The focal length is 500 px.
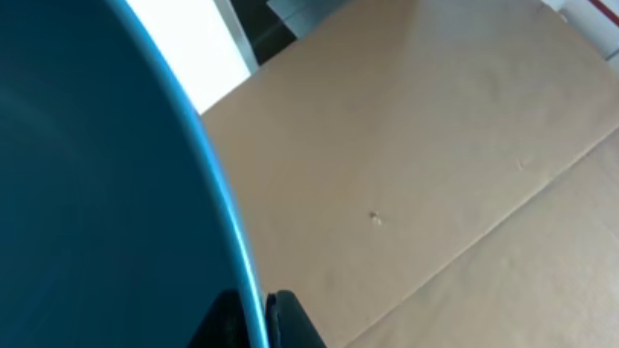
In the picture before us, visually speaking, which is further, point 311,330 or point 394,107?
point 394,107

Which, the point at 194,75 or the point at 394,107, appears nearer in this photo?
the point at 194,75

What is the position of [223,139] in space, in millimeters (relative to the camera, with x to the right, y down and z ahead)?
(-136, -54, 766)

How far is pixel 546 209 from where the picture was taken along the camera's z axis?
2.388ft

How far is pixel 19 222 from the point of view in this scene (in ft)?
0.426

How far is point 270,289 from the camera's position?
2.394ft

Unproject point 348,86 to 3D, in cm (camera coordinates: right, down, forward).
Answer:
(5.8, -13.6, 76.7)

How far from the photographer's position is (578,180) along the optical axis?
2.397ft

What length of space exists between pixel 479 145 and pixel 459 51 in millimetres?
148

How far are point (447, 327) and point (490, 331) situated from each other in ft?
0.183

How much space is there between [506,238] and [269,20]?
0.470 m

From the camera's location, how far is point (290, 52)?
2.560 ft

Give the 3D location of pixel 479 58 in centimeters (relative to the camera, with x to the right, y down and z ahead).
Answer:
(25.3, -17.4, 76.2)

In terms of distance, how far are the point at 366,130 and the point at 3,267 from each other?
2.143 ft

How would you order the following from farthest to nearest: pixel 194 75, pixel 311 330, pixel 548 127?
pixel 548 127
pixel 194 75
pixel 311 330

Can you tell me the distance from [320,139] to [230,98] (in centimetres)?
15.8

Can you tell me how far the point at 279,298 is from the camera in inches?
3.50

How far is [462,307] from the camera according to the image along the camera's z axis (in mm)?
716

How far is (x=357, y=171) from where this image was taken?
74.7 centimetres

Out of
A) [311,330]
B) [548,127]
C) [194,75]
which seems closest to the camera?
[311,330]

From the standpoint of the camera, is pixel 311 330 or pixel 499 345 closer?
pixel 311 330

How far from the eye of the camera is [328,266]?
2.398 feet

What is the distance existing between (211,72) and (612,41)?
255.6 centimetres
